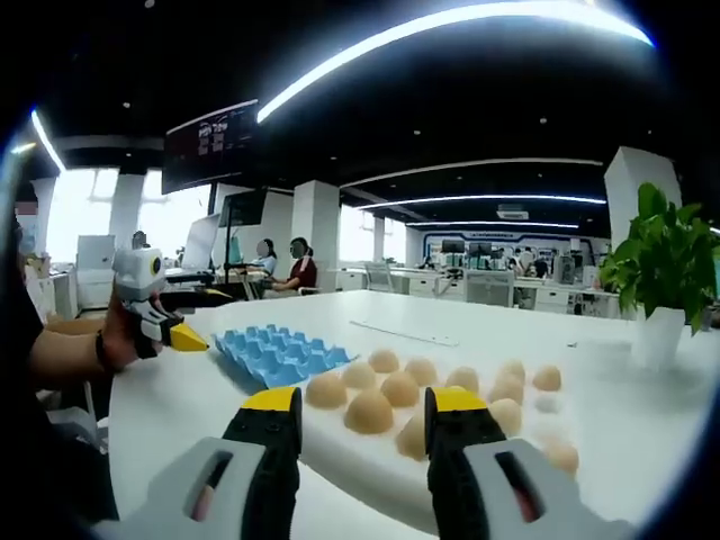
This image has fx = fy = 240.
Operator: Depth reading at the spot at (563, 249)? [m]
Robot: 4.33 m
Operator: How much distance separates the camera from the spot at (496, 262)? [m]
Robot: 5.01 m
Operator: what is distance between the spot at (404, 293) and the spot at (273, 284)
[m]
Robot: 1.69 m
